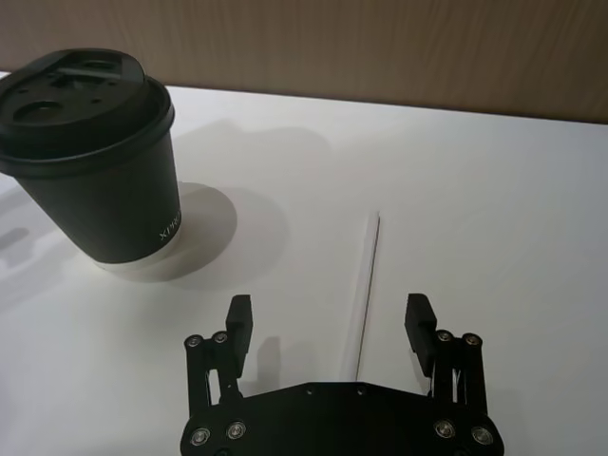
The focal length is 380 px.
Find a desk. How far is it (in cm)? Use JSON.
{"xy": [503, 181], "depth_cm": 30.9}
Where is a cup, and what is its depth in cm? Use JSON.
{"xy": [96, 161], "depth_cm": 16.4}
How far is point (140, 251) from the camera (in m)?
0.224
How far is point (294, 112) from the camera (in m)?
0.381
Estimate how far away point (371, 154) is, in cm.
33.2
